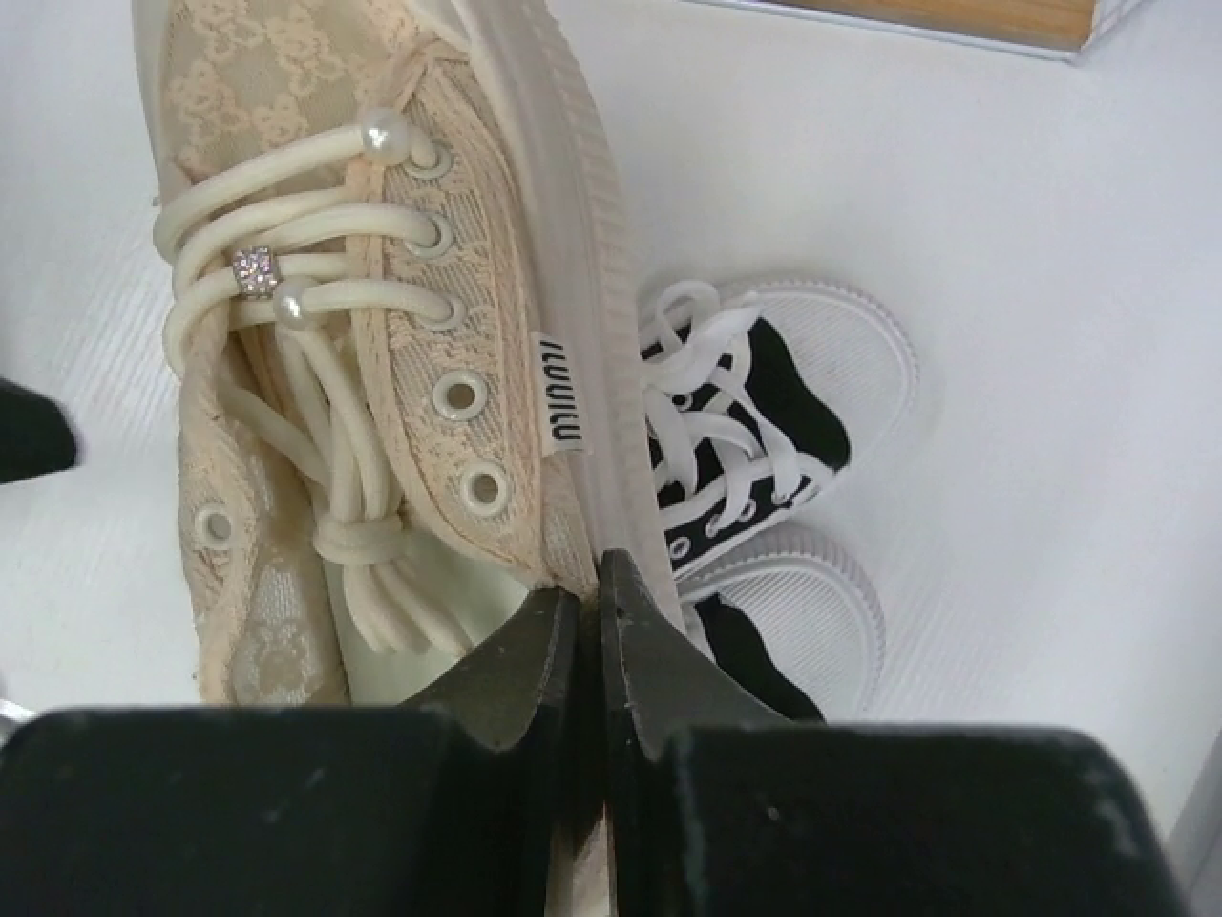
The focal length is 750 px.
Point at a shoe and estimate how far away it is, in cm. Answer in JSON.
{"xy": [401, 325], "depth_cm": 12.6}
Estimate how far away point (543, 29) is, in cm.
15.6
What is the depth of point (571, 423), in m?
0.129
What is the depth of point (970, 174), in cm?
31.6
